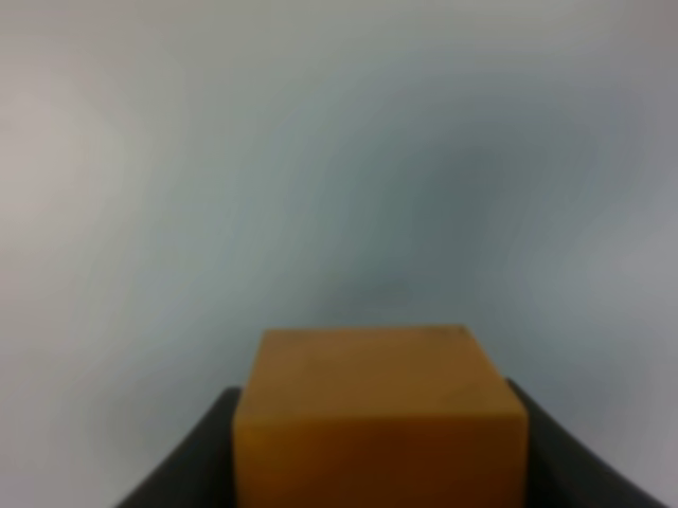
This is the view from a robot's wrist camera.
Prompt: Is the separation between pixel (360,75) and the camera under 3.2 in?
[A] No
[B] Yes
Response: A

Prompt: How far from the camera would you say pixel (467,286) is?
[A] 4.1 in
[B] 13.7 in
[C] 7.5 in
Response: C

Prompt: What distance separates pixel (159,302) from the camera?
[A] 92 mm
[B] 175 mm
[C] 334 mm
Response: B

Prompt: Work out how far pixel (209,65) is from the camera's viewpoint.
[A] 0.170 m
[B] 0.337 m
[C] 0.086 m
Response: A

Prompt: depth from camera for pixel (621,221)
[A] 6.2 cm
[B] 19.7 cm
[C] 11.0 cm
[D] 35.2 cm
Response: B

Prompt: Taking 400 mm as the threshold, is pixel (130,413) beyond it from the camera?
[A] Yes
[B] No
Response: B

